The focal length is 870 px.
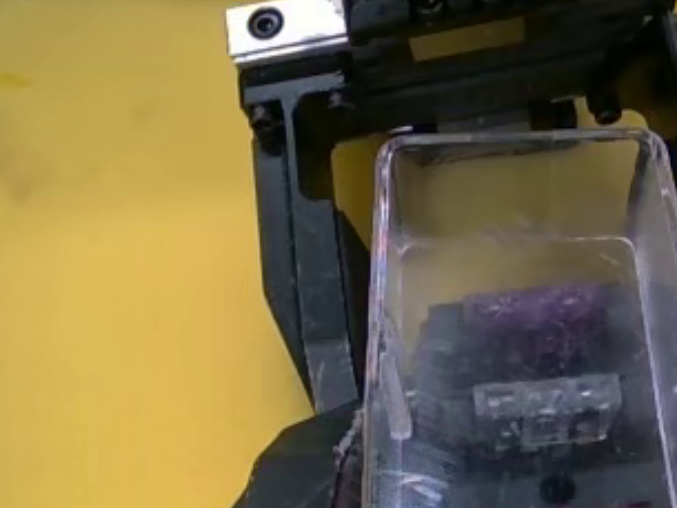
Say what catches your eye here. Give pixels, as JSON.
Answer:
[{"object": "clear cover", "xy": [416, 380]}]

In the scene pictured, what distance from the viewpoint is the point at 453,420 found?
3.54 inches

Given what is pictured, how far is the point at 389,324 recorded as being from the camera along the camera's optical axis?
101 mm

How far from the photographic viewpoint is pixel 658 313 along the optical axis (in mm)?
96

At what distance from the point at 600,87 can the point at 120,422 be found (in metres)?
0.104

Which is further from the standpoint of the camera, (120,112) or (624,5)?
(120,112)

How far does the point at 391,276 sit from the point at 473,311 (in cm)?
1.1

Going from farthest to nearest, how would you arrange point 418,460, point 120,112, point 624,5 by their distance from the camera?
1. point 120,112
2. point 624,5
3. point 418,460

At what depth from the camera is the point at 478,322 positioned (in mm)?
99

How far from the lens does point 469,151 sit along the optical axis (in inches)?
4.45

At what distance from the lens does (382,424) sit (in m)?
0.090

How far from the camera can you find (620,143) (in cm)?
11.1

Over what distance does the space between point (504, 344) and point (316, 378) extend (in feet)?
0.147

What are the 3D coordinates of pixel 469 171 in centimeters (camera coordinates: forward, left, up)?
(11.3, -1.7, 1.0)

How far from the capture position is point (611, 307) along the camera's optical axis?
98 mm

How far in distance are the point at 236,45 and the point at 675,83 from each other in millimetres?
70

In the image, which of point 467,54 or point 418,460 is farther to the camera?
point 467,54

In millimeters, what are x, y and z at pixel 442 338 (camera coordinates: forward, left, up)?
(98, -12, -10)
